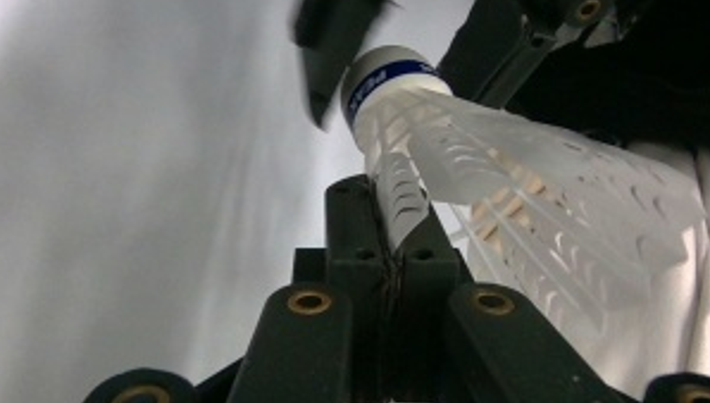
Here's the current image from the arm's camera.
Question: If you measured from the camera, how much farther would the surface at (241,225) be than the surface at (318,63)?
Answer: 3.2 in behind.

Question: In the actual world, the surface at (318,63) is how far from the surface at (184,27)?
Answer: It comes to 4.8 in.

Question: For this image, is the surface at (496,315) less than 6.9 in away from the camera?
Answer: yes

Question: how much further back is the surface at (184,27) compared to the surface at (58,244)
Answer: Estimated 1.7 in.

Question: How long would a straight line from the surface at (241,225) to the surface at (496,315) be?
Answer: They're about 5.2 in apart.

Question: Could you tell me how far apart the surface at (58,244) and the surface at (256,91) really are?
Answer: Close to 3.7 in.

